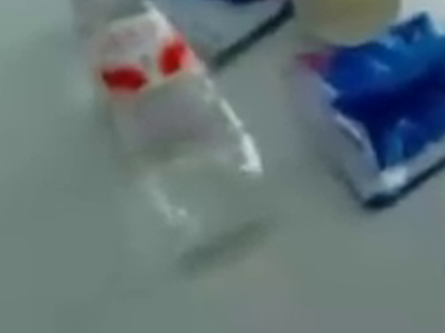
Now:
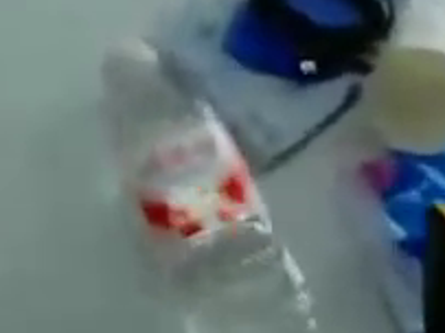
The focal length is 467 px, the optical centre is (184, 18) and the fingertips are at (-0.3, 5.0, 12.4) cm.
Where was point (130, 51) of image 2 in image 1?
out of view
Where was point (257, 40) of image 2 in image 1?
out of view
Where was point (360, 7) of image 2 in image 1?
out of view
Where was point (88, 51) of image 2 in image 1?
out of view
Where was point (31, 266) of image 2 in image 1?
[14, 162]
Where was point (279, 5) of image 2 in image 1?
out of view
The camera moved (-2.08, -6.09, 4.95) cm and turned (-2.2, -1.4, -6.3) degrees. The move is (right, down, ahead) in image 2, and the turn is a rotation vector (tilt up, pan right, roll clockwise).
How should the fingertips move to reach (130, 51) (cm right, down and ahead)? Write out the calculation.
Same point in image 1: out of view, so can't triangulate
Depth ≈ 24.3 cm
Right of the camera = (x − centre x) × depth ÷ focal length = (130 − 184) × 24.3 ÷ 467 = -2.8 cm
Down from the camera = (y − centre y) × depth ÷ focal length = (51 − 18) × 24.3 ÷ 467 = 1.7 cm
Offset = (right, down, depth) − fingertips = (-2.8, 1.7, 24.3) − (-0.3, 5.0, 12.4) = (-2.5, -3.3, 11.9) cm
Between the fingers? no
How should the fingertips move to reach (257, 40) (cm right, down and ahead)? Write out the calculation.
Same point in image 1: out of view, so can't triangulate
Depth ≈ 29.7 cm
Right of the camera = (x − centre x) × depth ÷ focal length = (257 − 184) × 29.7 ÷ 467 = 4.6 cm
Down from the camera = (y − centre y) × depth ÷ focal length = (40 − 18) × 29.7 ÷ 467 = 1.4 cm
Offset = (right, down, depth) − fingertips = (4.6, 1.4, 29.7) − (-0.3, 5.0, 12.4) = (4.9, -3.6, 17.3) cm
Between the fingers? no
